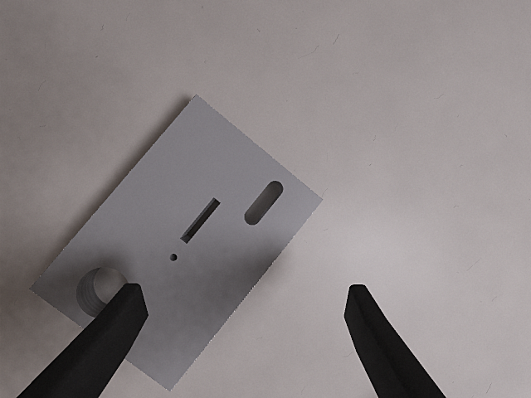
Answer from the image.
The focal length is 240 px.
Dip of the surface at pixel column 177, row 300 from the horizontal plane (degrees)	0°
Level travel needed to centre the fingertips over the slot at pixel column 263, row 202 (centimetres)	5.1 cm
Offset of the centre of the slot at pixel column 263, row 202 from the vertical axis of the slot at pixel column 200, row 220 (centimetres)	4.3 cm
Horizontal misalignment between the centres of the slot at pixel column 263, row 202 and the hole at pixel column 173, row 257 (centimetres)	6.9 cm
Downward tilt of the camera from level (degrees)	85°
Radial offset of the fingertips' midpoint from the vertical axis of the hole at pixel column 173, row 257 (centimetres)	4.9 cm
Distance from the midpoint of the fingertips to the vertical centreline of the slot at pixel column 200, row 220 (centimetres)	4.8 cm
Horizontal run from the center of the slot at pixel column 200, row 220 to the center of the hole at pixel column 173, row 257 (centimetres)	3.0 cm
